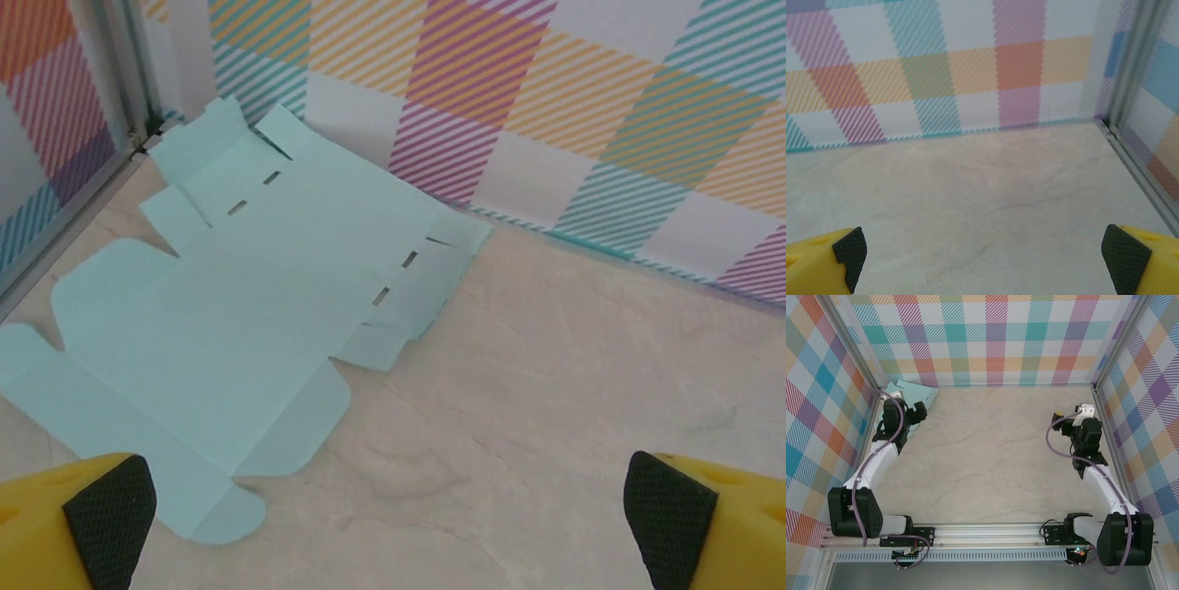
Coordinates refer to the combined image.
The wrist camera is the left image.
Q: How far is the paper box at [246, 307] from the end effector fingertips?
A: 28.8cm
